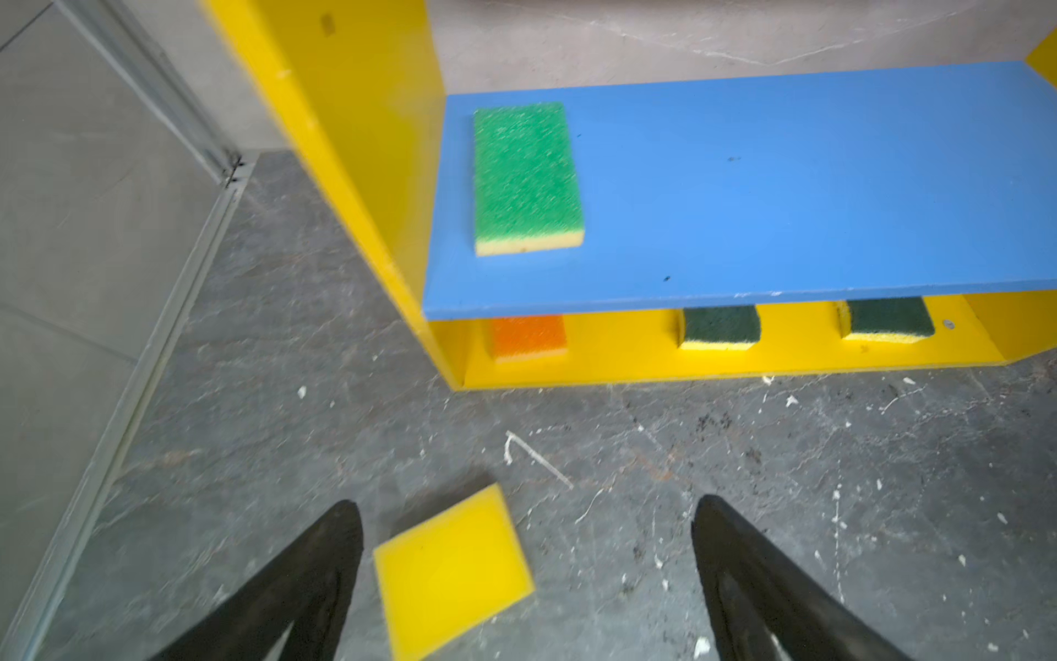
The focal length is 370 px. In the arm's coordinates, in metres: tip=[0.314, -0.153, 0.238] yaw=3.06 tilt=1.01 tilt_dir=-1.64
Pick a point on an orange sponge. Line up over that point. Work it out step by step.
Orange sponge: at (529, 338)
Going straight down, the gripper lands at: (532, 547)
Offset right in the image ~ 0.001 m
Offset up in the image ~ 0.153 m
Image right, in the arm's axes = (cos(yaw), sin(yaw)) = (cos(3.06), sin(3.06)) = (-0.997, 0.082)
Image up, in the arm's axes = (-sin(yaw), cos(yaw)) = (-0.082, -0.997)
Move = offset right * image right + offset up * image up = 0.001 * (-0.997, 0.082) + 0.153 * (-0.082, -0.997) = (-0.014, -0.152) m
Target = tip + move = (0.314, -0.153) + (-0.014, -0.152) = (0.300, -0.305) m
Distance to move = sqrt((-0.014)**2 + (-0.152)**2) = 0.153 m
Lined up before the move (within 0.02 m)? 0.153 >= 0.02, so no
